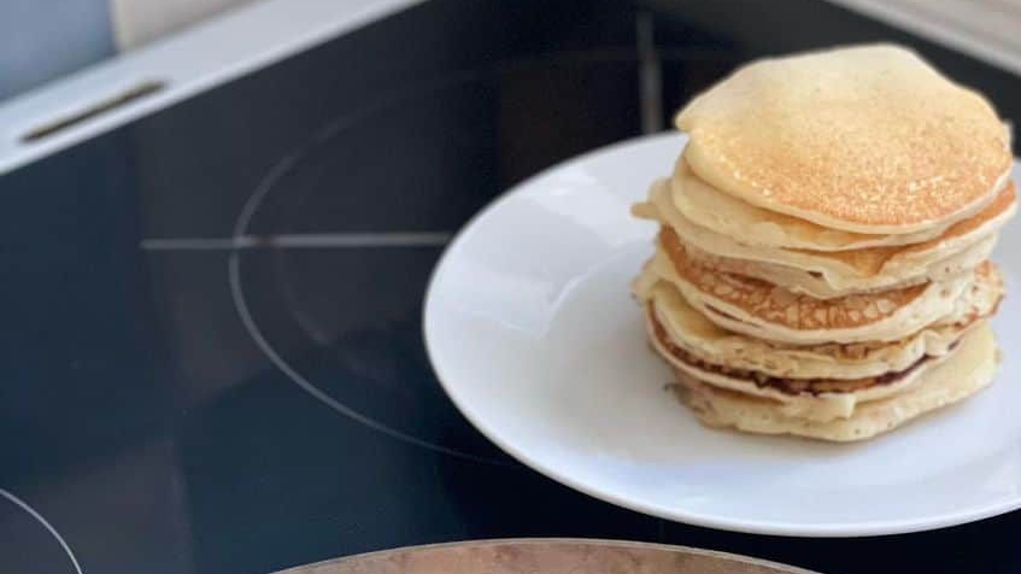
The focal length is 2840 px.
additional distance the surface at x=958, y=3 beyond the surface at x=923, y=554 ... 9.3in
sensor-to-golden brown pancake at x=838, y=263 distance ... 30.3in
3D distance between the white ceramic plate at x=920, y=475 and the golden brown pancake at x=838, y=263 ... 2.6in
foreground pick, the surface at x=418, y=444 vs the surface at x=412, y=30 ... the surface at x=418, y=444
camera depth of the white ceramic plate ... 31.2in
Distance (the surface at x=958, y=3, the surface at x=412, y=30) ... 7.9in
